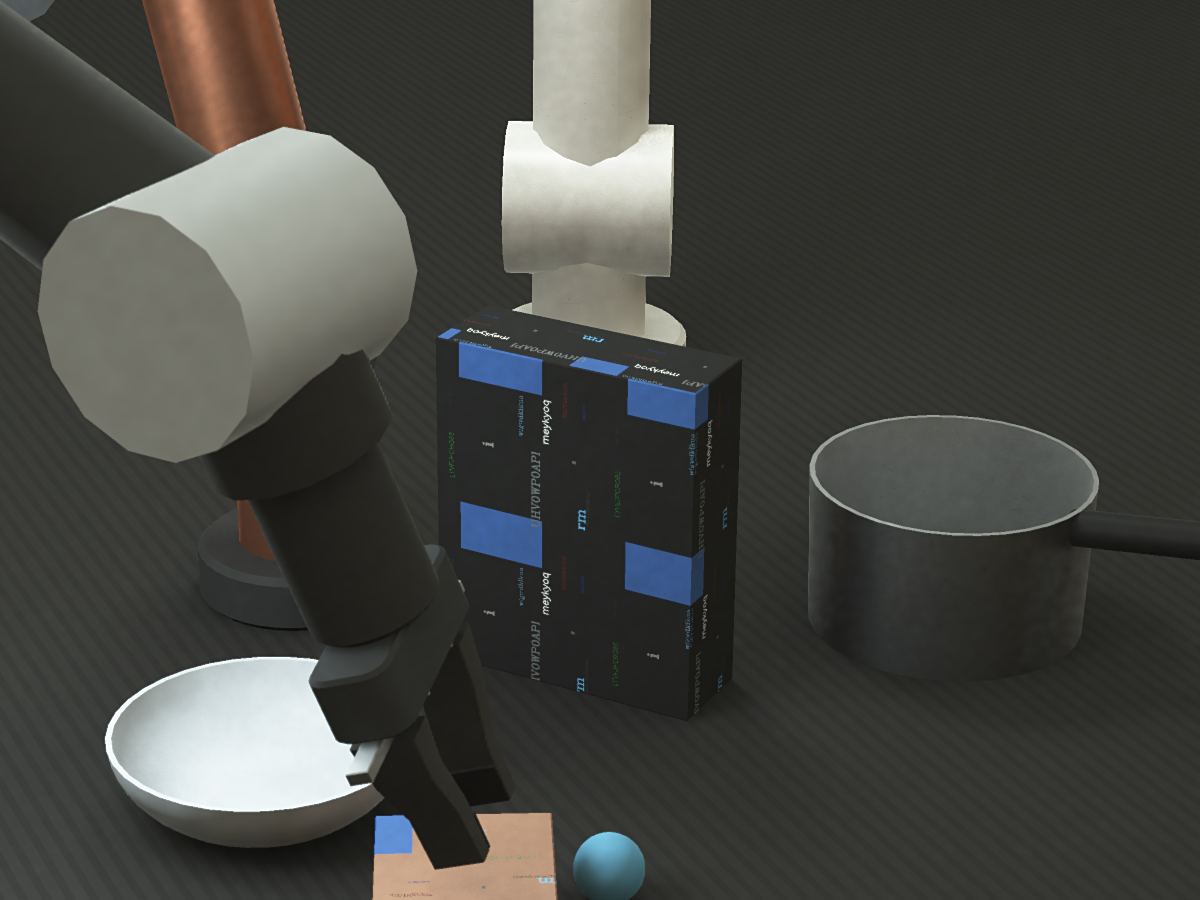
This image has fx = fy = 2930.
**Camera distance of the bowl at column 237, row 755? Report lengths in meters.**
1.60 m

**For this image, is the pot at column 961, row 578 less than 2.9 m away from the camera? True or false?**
true

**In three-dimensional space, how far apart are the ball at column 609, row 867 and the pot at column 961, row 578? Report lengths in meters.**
0.32 m

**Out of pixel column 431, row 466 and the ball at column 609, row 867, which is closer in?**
the ball at column 609, row 867

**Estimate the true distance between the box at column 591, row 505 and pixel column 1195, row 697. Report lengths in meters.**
0.37 m

